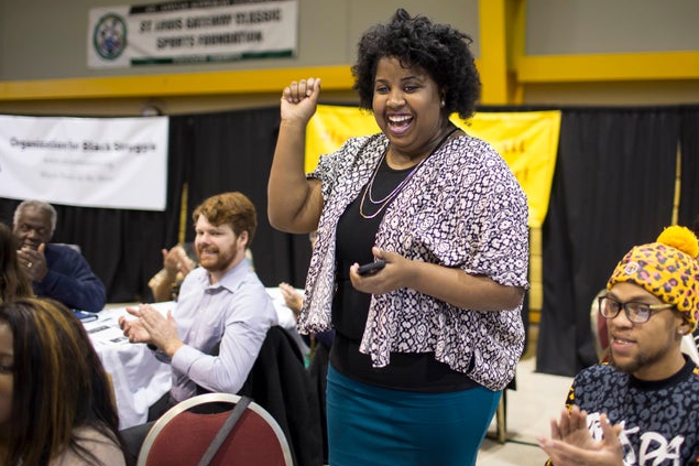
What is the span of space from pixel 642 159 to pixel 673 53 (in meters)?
1.19

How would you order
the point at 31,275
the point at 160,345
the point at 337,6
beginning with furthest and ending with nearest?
the point at 337,6 > the point at 31,275 > the point at 160,345

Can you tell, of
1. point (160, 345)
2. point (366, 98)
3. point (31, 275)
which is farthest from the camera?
point (31, 275)

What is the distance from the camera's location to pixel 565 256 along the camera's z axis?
636cm

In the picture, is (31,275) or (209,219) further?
(31,275)

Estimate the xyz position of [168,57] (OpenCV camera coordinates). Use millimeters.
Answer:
(-2099, -2037, 9339)

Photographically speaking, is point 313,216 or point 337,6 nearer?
point 313,216

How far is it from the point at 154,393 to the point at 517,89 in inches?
199

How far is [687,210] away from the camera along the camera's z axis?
6020 mm

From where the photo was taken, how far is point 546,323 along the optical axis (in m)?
6.38

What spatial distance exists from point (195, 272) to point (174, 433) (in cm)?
121

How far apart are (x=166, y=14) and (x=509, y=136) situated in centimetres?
487

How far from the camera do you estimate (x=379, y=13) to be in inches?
322

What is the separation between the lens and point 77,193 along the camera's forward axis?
8453mm

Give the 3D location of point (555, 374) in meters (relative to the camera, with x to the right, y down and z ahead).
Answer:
(1.61, 1.10, 6.23)

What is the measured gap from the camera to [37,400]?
1.55m

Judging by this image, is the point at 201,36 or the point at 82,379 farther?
the point at 201,36

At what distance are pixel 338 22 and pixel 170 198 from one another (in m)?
2.54

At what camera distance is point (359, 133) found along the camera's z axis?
22.0 feet

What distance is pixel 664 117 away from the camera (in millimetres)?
6046

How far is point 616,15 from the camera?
7.07 m

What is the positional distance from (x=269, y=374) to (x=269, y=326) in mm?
169

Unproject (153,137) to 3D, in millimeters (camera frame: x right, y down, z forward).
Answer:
(-1951, -954, 8008)
